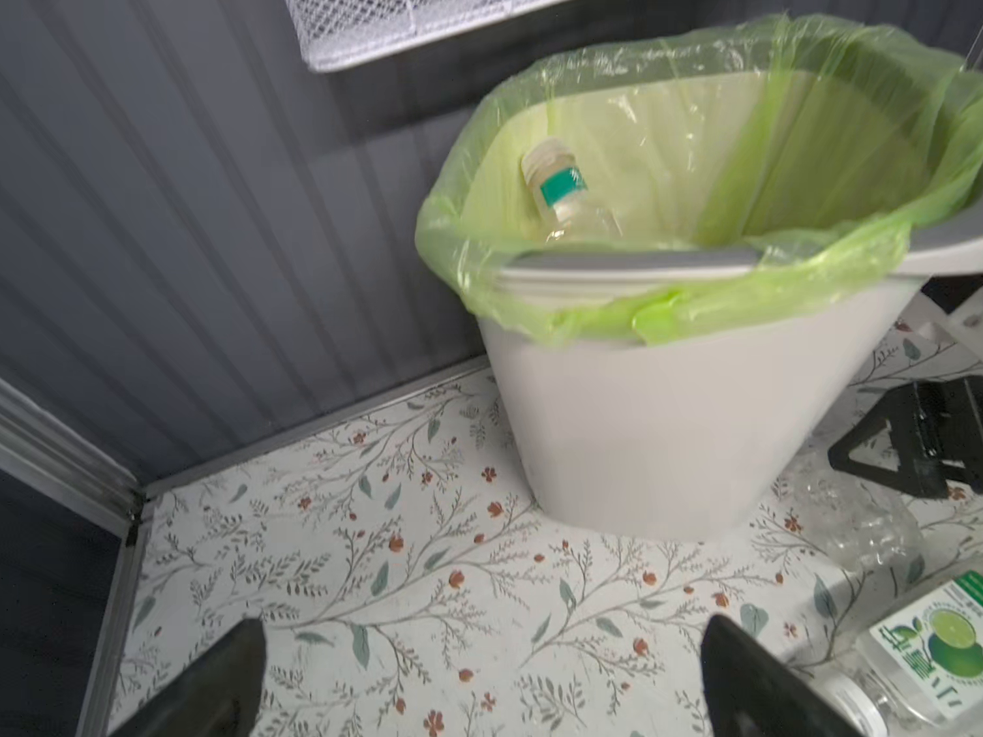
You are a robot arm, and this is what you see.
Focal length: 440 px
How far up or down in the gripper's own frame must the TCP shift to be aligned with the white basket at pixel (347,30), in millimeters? up by 148
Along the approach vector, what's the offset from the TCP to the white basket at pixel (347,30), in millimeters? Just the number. 252
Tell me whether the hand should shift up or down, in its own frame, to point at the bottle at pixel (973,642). down
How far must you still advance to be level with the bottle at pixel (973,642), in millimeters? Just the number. 122
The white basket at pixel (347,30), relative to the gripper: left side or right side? left
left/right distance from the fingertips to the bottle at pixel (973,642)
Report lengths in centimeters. right by 32.3
